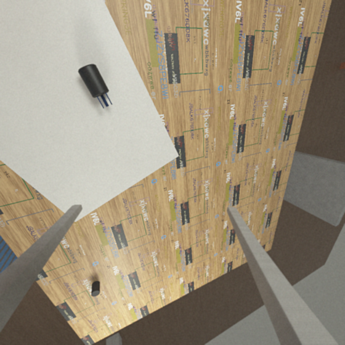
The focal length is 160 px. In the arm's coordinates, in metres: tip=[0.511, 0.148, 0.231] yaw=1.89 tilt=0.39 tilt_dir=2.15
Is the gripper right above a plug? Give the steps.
Plug: at (94, 82)
Spot straight below the gripper: (124, 146)
Error right in the picture ≈ -0.033 m
Error up in the picture ≈ 0.092 m
Picture right, in the arm's axes = (cos(yaw), sin(yaw)) = (cos(1.89), sin(1.89)) = (-0.314, 0.949)
Picture up, in the arm's axes = (-sin(yaw), cos(yaw)) = (-0.949, -0.314)
Move = error right * picture right + error up * picture up = -0.033 * (-0.314, 0.949) + 0.092 * (-0.949, -0.314) = (-0.077, -0.060) m
Target = tip + move = (0.511, 0.148) + (-0.077, -0.060) = (0.434, 0.088) m
Distance to move = sqrt((-0.077)^2 + (-0.060)^2) = 0.098 m
Lined up (within 0.02 m)? 0.098 >= 0.02, so no
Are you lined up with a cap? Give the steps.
Cap: at (95, 288)
Spot straight below the gripper: (124, 146)
Error right in the picture ≈ -0.089 m
Error up in the picture ≈ -0.304 m
Picture right, in the arm's axes = (cos(yaw), sin(yaw)) = (cos(1.89), sin(1.89)) = (-0.314, 0.949)
Picture up, in the arm's axes = (-sin(yaw), cos(yaw)) = (-0.949, -0.314)
Move = error right * picture right + error up * picture up = -0.089 * (-0.314, 0.949) + (-0.304) * (-0.949, -0.314) = (0.316, 0.011) m
Target = tip + move = (0.511, 0.148) + (0.316, 0.011) = (0.827, 0.159) m
Distance to move = sqrt(0.316^2 + 0.011^2) = 0.316 m
Lined up (within 0.02 m)? 0.316 >= 0.02, so no
